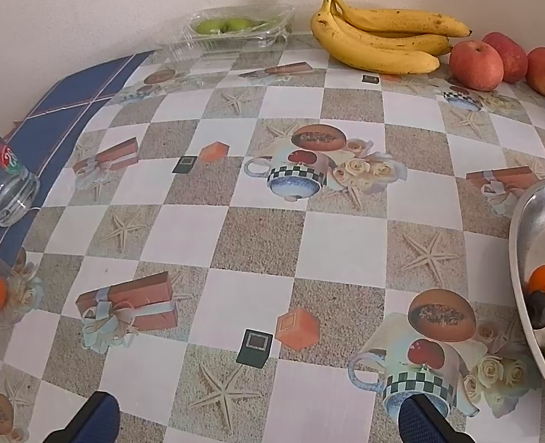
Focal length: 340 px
Q1. Let me know how far beyond point (410, 353) point (447, 152) sits along the viewing direction.
A) 4.0 in
B) 2.2 in
C) 13.5 in
D) 7.4 in
A1. A)

Q2. Which is the more faraway one, point (389, 162) or point (156, 398)?
A) point (389, 162)
B) point (156, 398)
A2. A)

Q3. In terms of distance to the camera, which is greater: point (486, 420) or point (41, 92)?
A) point (486, 420)
B) point (41, 92)
A3. B)

Q4. Tell me if point (393, 422) is nearer to the camera than 10 in.
A) No
B) Yes
A4. B)

Q5. From point (41, 92), how far is point (447, 152)?
A) 47.6 in
B) 33.1 in
A5. B)

Q6. What is the direct line distance between point (410, 353) and point (393, 422)?
A) 1.9 in
B) 3.8 in
A6. A)

